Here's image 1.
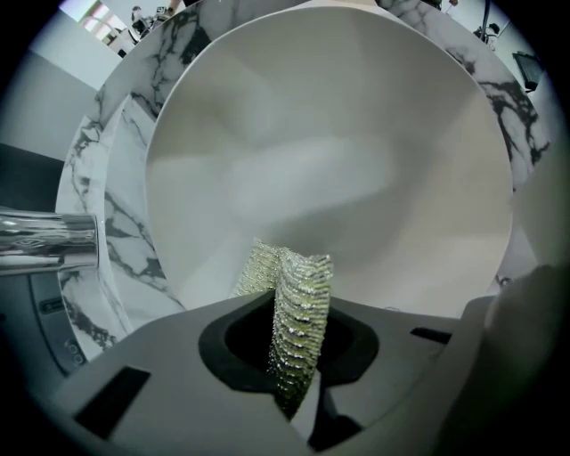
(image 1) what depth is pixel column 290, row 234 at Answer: The distance from the camera to pixel column 290, row 234 is 0.152 metres.
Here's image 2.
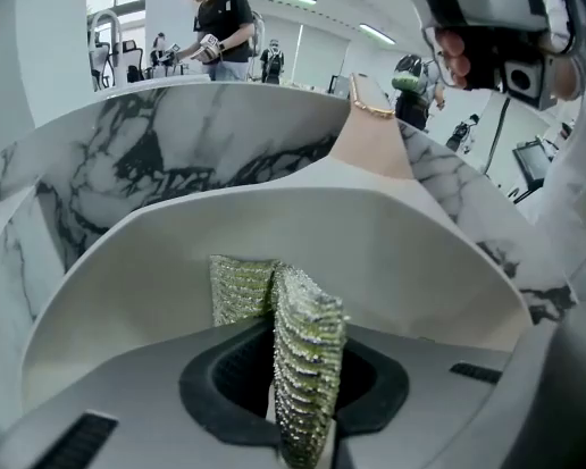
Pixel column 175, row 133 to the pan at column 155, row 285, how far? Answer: Taking depth into account, pixel column 175, row 133 and the pan at column 155, row 285 are 0.118 metres apart.
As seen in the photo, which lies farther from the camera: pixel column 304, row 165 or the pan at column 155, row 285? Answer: Of pixel column 304, row 165 and the pan at column 155, row 285, the more remote from the camera is pixel column 304, row 165.
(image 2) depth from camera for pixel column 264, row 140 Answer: The depth of pixel column 264, row 140 is 0.150 metres.
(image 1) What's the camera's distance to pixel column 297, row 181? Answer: By my estimate, pixel column 297, row 181 is 0.143 metres from the camera.
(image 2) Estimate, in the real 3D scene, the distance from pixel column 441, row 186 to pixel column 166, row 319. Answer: The 3D distance between pixel column 441, row 186 and pixel column 166, row 319 comes to 0.212 metres.
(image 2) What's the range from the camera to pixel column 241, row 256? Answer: From the lens, pixel column 241, row 256 is about 0.102 metres away.
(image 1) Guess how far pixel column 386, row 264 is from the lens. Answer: Pixel column 386, row 264 sits 0.134 metres from the camera.
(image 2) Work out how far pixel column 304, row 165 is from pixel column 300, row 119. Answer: Taking depth into account, pixel column 304, row 165 and pixel column 300, row 119 are 0.053 metres apart.
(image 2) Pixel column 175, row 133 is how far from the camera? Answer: Pixel column 175, row 133 is at a depth of 0.111 metres.
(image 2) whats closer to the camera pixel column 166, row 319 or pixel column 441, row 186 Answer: Between pixel column 166, row 319 and pixel column 441, row 186, the lens is nearest to pixel column 166, row 319.
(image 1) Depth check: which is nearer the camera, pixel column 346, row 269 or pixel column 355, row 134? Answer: Between pixel column 355, row 134 and pixel column 346, row 269, the nearer to the camera turns out to be pixel column 355, row 134.
